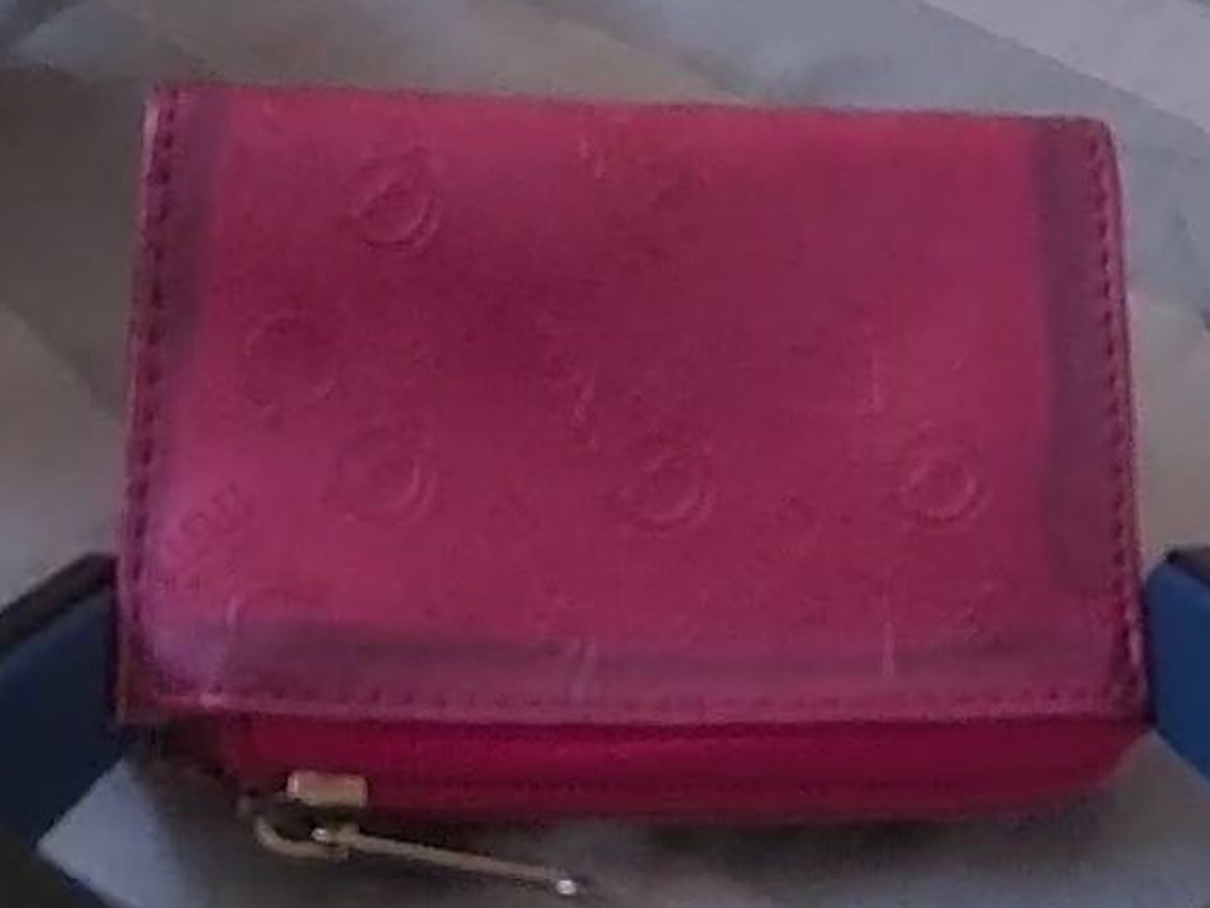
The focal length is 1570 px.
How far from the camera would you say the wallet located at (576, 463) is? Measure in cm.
12.2 cm.
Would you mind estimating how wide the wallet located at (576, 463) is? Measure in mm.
59 mm.
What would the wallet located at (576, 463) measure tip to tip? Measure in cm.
8.2 cm.
